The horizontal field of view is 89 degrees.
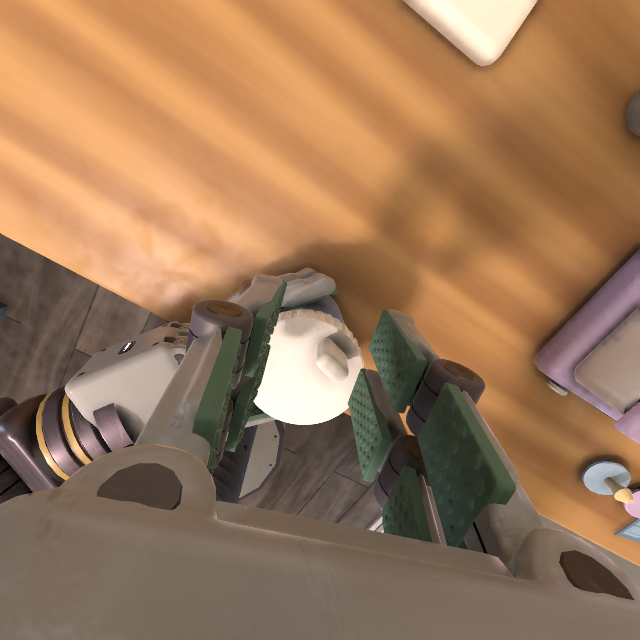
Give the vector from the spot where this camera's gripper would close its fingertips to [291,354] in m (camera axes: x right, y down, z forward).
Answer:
(-0.016, 0.001, 0.049)

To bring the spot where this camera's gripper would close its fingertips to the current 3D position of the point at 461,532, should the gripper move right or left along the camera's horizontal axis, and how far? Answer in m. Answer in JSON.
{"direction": "right", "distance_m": 0.027}

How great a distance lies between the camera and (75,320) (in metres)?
1.08

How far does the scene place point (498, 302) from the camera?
0.27m

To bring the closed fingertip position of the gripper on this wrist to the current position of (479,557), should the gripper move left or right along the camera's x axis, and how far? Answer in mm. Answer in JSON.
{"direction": "right", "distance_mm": 22}

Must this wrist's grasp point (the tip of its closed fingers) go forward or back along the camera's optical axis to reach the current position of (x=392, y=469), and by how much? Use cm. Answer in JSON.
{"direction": "back", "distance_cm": 2.6}

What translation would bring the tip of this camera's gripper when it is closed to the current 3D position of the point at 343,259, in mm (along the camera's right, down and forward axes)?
(19, -66, 125)

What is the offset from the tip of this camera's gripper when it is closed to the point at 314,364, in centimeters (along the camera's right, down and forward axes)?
(-0.3, 0.7, 5.1)

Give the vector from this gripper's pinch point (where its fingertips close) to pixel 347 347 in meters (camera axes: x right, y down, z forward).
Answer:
(0.015, -0.003, 0.048)

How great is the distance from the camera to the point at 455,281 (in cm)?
26.0

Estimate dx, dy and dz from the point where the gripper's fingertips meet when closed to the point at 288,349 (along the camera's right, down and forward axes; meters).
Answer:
(-0.017, -0.002, 0.048)

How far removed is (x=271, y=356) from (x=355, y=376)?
0.05m

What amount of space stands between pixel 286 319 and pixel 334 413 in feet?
0.21

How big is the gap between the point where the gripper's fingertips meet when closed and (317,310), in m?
0.07

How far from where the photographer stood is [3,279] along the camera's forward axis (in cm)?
103.1

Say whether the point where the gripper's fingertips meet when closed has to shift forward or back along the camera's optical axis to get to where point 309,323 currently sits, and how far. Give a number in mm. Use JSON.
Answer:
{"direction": "forward", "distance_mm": 43}

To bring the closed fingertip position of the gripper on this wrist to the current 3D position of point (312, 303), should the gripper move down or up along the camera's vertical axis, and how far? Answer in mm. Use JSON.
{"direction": "up", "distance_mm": 29}

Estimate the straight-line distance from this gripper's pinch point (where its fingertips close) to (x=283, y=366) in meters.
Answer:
0.06

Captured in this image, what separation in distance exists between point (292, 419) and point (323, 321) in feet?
0.21

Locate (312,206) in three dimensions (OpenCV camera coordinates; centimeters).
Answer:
(-0.6, -8.4, 23.8)
